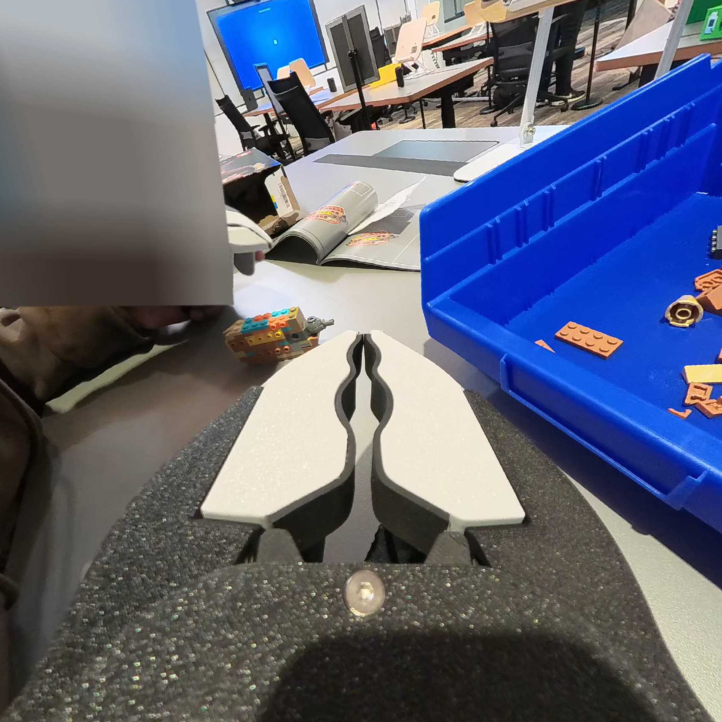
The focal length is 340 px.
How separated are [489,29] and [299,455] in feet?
17.093

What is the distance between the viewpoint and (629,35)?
2.941 m

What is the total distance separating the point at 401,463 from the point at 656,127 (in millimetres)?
304

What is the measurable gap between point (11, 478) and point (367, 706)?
33.0cm

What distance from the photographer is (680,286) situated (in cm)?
21.9

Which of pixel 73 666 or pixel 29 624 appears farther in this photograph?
pixel 29 624

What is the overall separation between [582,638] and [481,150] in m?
0.619

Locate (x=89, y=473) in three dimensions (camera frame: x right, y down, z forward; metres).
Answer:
(-0.204, 0.085, 0.259)

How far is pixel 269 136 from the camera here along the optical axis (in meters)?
3.497

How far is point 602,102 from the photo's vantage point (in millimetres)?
3029

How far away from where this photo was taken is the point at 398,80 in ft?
7.957

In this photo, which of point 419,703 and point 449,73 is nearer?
point 419,703

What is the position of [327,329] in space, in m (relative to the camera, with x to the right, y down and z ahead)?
(-0.030, -0.028, 0.303)

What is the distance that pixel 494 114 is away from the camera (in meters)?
3.622

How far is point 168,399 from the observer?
297mm

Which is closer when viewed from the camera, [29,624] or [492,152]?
[29,624]

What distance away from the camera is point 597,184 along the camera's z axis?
0.731 feet

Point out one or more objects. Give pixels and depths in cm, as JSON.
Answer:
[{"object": "blue bin", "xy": [530, 371], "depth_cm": 14.9}, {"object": "open instruction booklet", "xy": [346, 231], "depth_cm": 41.0}]
